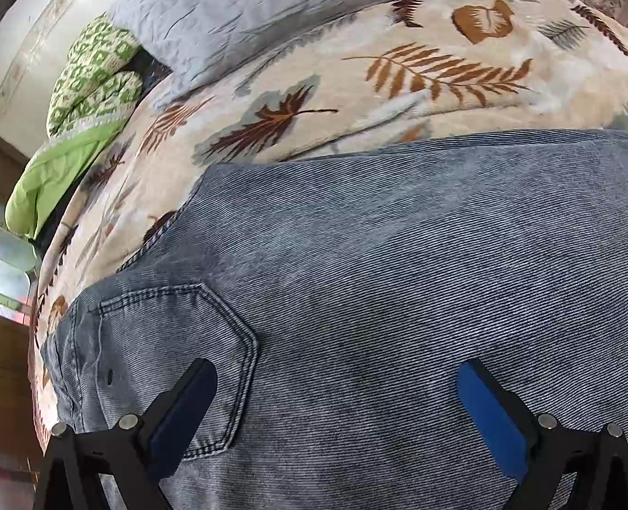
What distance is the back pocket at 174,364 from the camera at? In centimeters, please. 14 centimetres
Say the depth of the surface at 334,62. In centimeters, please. 26 centimetres
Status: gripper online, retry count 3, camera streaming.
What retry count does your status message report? 3 retries
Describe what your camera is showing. A grey denim garment with a stitched pocket lies on a cream leaf-print cover, with a grey pillow and green patterned fabric behind it and two gripper fingers in the foreground.
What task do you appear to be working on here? I seem to be handling or folding a denim garment laid out on a bed.
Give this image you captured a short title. Grey denim on a leaf-print bed
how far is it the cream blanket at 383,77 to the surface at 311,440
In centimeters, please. 28 centimetres
